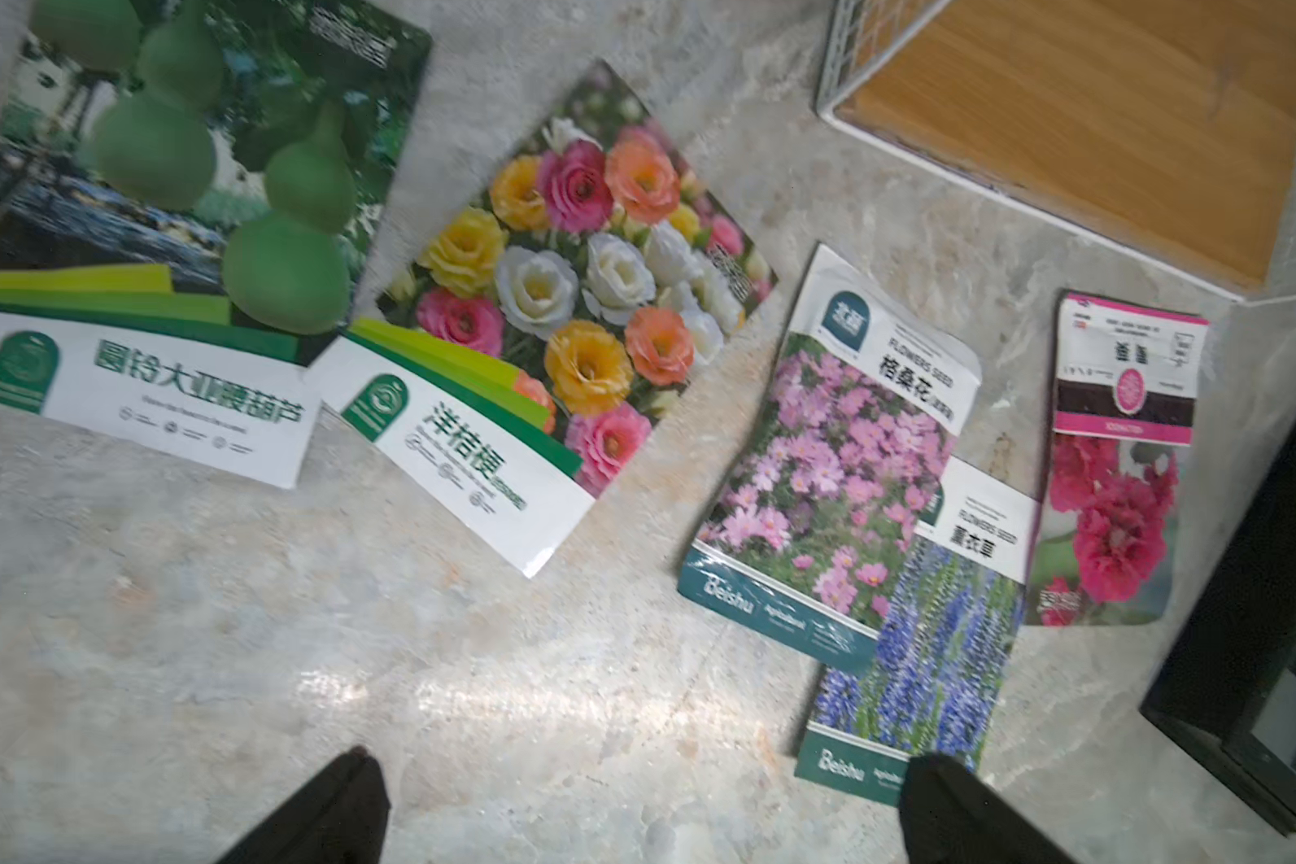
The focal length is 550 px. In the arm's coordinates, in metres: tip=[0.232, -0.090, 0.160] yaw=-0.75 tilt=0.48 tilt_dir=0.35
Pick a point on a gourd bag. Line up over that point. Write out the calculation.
Gourd bag: at (150, 194)
Going straight down, the gripper lands at: (564, 575)
Gap right in the picture ~ -0.148 m
Gap up in the picture ~ 0.141 m
Picture right, in the arm's axes = (cos(yaw), sin(yaw)) = (cos(-0.75), sin(-0.75)) = (0.732, -0.682)
Picture up, in the arm's axes = (-sin(yaw), cos(yaw)) = (0.682, 0.732)
Move = gap right * picture right + gap up * picture up = -0.148 * (0.732, -0.682) + 0.141 * (0.682, 0.732) = (-0.012, 0.204) m
New position = tip + move = (0.232, -0.090) + (-0.012, 0.204) = (0.220, 0.114) m
Distance to move = sqrt((-0.012)**2 + 0.204**2) = 0.204 m
Lined up before moving (within 0.02 m)? 0.204 >= 0.02, so no
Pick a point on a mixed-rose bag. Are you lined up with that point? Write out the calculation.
Mixed-rose bag: at (573, 312)
Going straight down, the gripper lands at: (564, 575)
Gap right in the picture ~ 0.005 m
Gap up in the picture ~ 0.108 m
Picture right, in the arm's axes = (cos(yaw), sin(yaw)) = (cos(-0.75), sin(-0.75)) = (0.732, -0.682)
Picture up, in the arm's axes = (-sin(yaw), cos(yaw)) = (0.682, 0.732)
Move = gap right * picture right + gap up * picture up = 0.005 * (0.732, -0.682) + 0.108 * (0.682, 0.732) = (0.077, 0.076) m
New position = tip + move = (0.232, -0.090) + (0.077, 0.076) = (0.309, -0.014) m
Distance to move = sqrt(0.077**2 + 0.076**2) = 0.108 m
Lined up (within 0.02 m)? 0.108 >= 0.02, so no
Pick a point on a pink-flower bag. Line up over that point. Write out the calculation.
Pink-flower bag: at (827, 456)
Going straight down, the gripper lands at: (564, 575)
Gap right in the picture ~ 0.126 m
Gap up in the picture ~ 0.049 m
Picture right, in the arm's axes = (cos(yaw), sin(yaw)) = (cos(-0.75), sin(-0.75)) = (0.732, -0.682)
Picture up, in the arm's axes = (-sin(yaw), cos(yaw)) = (0.682, 0.732)
Move = gap right * picture right + gap up * picture up = 0.126 * (0.732, -0.682) + 0.049 * (0.682, 0.732) = (0.126, -0.050) m
New position = tip + move = (0.232, -0.090) + (0.126, -0.050) = (0.358, -0.140) m
Distance to move = sqrt(0.126**2 + (-0.050)**2) = 0.136 m
Lined up before moving (within 0.02 m)? 0.136 >= 0.02, so no
